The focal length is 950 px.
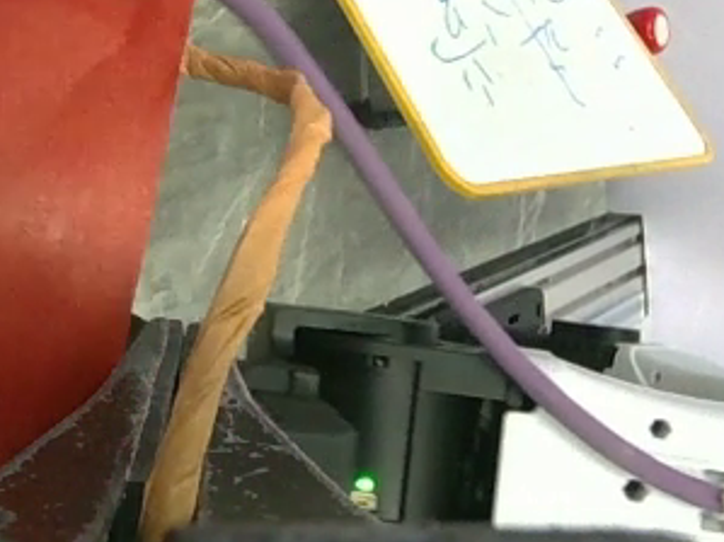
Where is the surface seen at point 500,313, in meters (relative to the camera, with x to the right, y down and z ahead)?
(0.098, 0.030, 0.715)

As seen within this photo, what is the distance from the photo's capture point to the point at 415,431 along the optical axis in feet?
0.89

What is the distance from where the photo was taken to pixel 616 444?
265mm

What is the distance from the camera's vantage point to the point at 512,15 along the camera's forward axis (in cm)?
56.0

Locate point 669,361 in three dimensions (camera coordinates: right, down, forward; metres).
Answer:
(0.160, 0.047, 0.531)

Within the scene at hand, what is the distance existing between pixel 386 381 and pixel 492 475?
0.126ft

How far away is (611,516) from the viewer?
0.886 ft

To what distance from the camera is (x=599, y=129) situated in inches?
21.77

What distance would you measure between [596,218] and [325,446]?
0.70m

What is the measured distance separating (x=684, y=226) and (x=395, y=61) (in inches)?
19.80

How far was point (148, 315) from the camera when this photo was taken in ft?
1.54

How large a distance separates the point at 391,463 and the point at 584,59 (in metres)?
0.39

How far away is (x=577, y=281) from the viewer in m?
0.81

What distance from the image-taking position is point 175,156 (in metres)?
0.47

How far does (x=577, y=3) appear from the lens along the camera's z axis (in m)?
0.64

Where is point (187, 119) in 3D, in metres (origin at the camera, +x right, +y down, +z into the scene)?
(-0.090, -0.078, 0.478)
